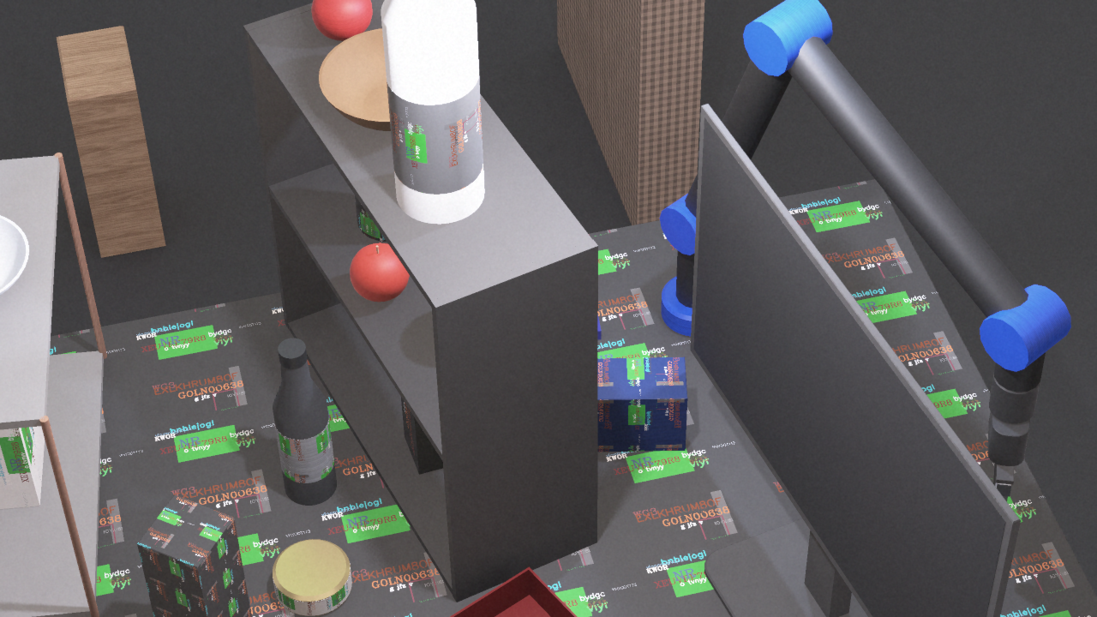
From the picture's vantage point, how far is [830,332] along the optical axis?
222.0 centimetres

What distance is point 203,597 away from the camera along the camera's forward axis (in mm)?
2362

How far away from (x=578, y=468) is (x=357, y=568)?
0.285 meters

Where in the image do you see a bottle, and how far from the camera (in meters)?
(302, 429), 2.536 meters

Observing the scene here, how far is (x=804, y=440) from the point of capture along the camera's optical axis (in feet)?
7.783

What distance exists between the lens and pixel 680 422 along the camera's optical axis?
264.3cm

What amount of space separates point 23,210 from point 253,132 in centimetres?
177.9

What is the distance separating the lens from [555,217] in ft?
7.482

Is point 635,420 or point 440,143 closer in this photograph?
point 440,143

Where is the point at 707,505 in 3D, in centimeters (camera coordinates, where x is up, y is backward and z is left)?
(-22.3, -262.3, -18.0)

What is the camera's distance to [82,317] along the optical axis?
155.21 inches

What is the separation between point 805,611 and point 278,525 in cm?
59.7

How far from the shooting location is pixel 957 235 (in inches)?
92.45

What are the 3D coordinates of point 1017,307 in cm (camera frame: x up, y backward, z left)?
(0.1, -233.6, -47.3)

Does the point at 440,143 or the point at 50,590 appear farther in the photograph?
the point at 50,590

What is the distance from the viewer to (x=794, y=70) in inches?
93.97

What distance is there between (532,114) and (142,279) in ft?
2.600

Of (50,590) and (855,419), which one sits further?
(50,590)
